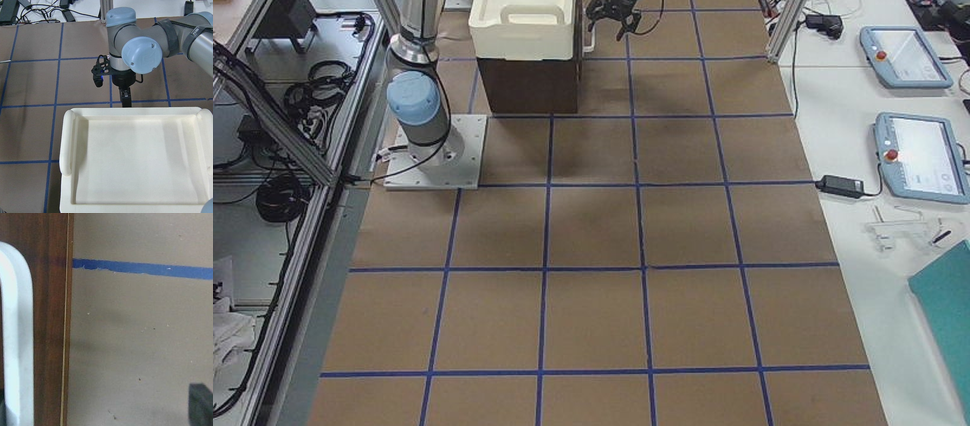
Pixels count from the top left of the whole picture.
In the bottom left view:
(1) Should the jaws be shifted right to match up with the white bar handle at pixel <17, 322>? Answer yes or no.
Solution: No
